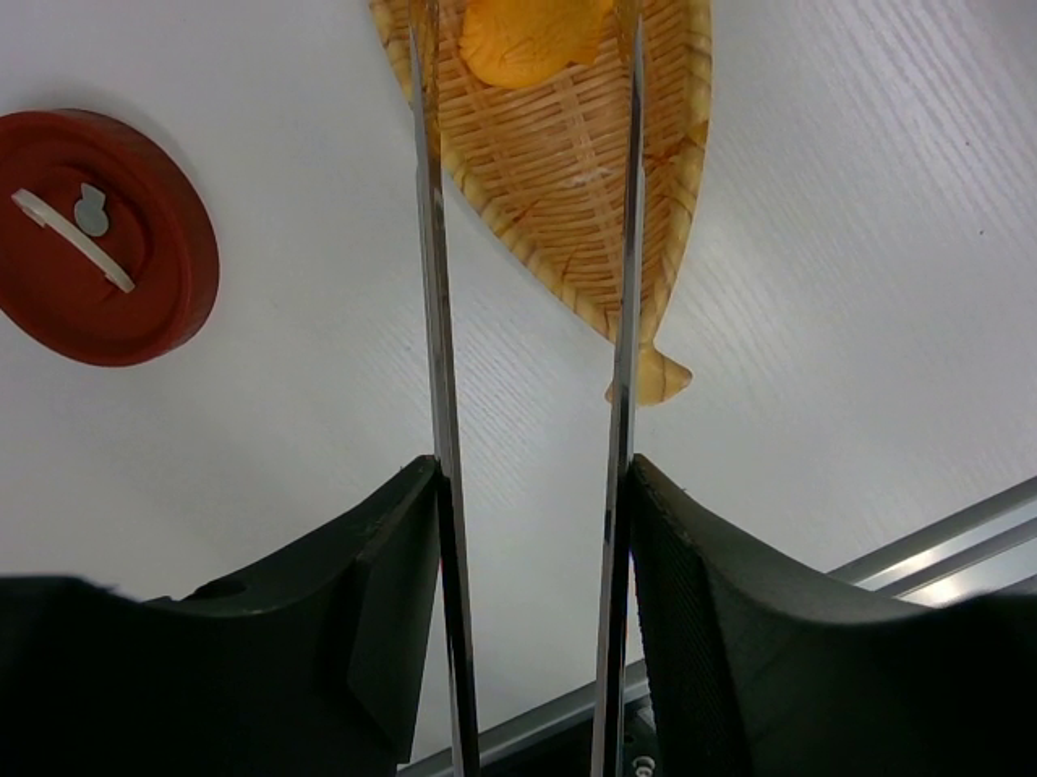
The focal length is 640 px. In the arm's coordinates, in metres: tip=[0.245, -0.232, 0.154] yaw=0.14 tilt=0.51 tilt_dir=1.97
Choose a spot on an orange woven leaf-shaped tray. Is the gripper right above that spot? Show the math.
Orange woven leaf-shaped tray: pixel (535, 154)
Spot straight below the gripper: (580, 316)
Error right in the picture ≈ -0.017 m
Error up in the picture ≈ 0.067 m
Picture right, in the arm's axes = (cos(yaw), sin(yaw)) = (cos(0.14), sin(0.14)) = (0.990, 0.140)
Picture up, in the arm's axes = (-sin(yaw), cos(yaw)) = (-0.140, 0.990)
Move = error right · picture right + error up · picture up = -0.017 · (0.990, 0.140) + 0.067 · (-0.140, 0.990) = (-0.026, 0.064) m
New position = tip + move = (0.245, -0.232) + (-0.026, 0.064) = (0.219, -0.168) m
Length of the move = √((-0.026)² + 0.064²) = 0.069 m
Lined up (within 0.02 m)? 0.069 ≥ 0.02, so no
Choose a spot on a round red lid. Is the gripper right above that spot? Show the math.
Round red lid: pixel (94, 198)
Spot straight below the gripper: (580, 316)
Error right in the picture ≈ -0.209 m
Error up in the picture ≈ 0.053 m
Picture right, in the arm's axes = (cos(yaw), sin(yaw)) = (cos(0.14), sin(0.14)) = (0.990, 0.140)
Picture up, in the arm's axes = (-sin(yaw), cos(yaw)) = (-0.140, 0.990)
Move = error right · picture right + error up · picture up = -0.209 · (0.990, 0.140) + 0.053 · (-0.140, 0.990) = (-0.214, 0.023) m
New position = tip + move = (0.245, -0.232) + (-0.214, 0.023) = (0.031, -0.209) m
Length of the move = √((-0.214)² + 0.023²) = 0.215 m
Lined up (within 0.02 m)? 0.215 ≥ 0.02, so no
